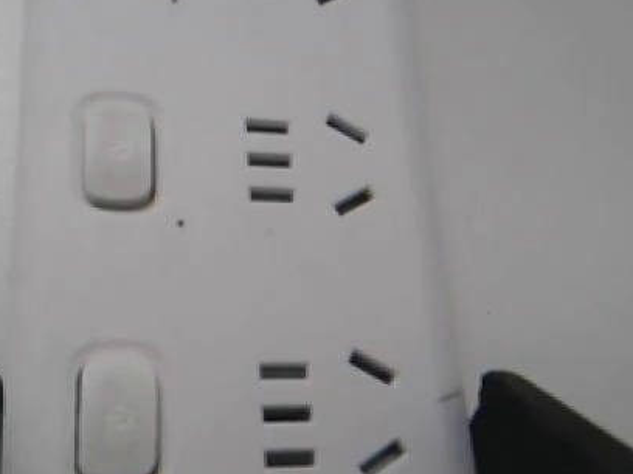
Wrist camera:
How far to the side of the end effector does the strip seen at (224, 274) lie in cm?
0.4 cm to the left
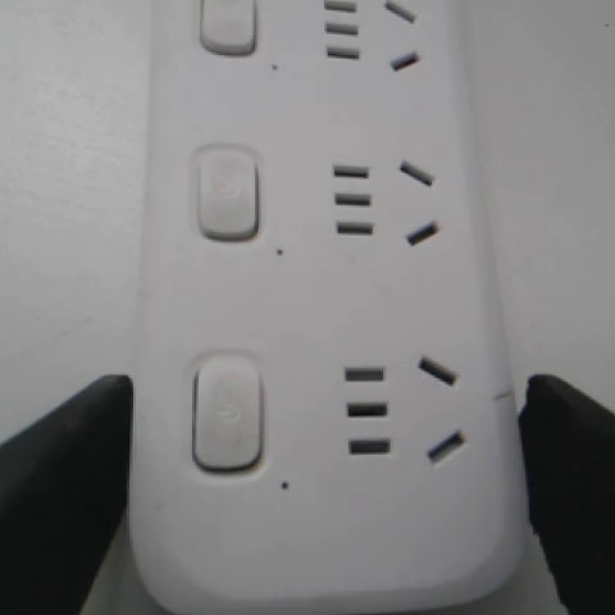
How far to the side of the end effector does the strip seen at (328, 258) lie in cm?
0.1 cm to the left
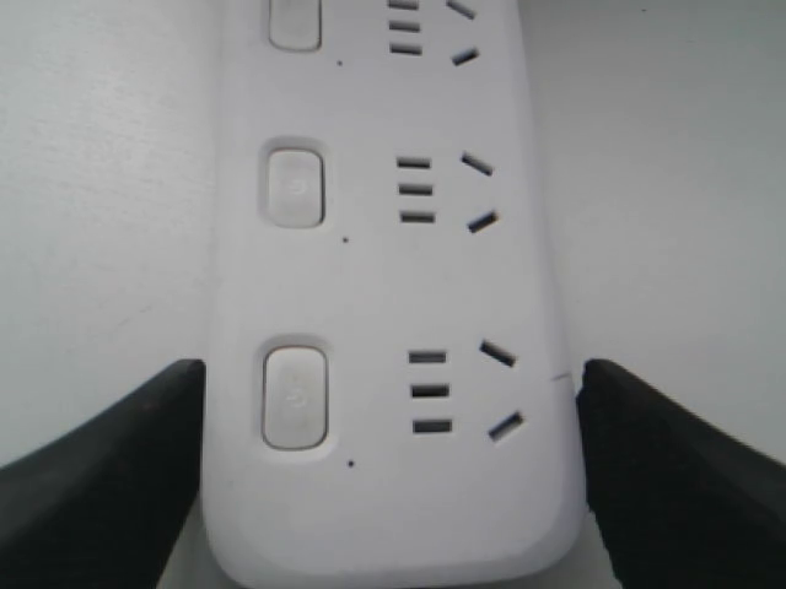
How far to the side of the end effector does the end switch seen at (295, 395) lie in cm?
1.9 cm to the left
